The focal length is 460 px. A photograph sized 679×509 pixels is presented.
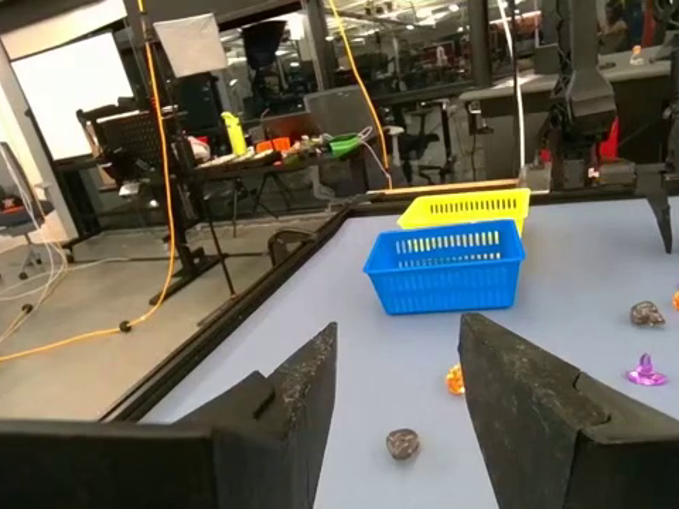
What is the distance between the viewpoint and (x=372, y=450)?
308 millimetres

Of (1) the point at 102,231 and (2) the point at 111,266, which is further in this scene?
(1) the point at 102,231

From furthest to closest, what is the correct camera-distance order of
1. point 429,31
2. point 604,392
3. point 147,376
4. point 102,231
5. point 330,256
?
point 102,231 → point 429,31 → point 330,256 → point 147,376 → point 604,392

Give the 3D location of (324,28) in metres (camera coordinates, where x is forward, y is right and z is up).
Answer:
(3.004, -0.096, 1.478)

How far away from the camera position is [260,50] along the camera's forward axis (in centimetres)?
331.4

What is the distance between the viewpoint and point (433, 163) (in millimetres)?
3320

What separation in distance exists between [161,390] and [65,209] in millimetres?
4756

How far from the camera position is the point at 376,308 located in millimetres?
489

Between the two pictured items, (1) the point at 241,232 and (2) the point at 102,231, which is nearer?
(1) the point at 241,232

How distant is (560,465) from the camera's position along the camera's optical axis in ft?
0.21

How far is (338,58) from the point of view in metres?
3.06

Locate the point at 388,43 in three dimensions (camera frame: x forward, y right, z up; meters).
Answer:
(2.951, 0.317, 1.365)

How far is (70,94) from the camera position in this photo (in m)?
3.50

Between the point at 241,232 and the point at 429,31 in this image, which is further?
the point at 241,232

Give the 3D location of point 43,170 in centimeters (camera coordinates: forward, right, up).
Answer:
(405.6, -259.9, 73.8)

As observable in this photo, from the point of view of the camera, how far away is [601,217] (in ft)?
1.95

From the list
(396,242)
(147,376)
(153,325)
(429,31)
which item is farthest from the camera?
(429,31)

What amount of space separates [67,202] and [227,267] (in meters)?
2.39

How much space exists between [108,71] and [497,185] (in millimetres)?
3427

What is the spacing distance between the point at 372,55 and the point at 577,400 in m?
3.23

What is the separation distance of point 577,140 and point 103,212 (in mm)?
4832

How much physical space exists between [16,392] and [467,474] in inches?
100.31

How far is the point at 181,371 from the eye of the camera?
44.1cm
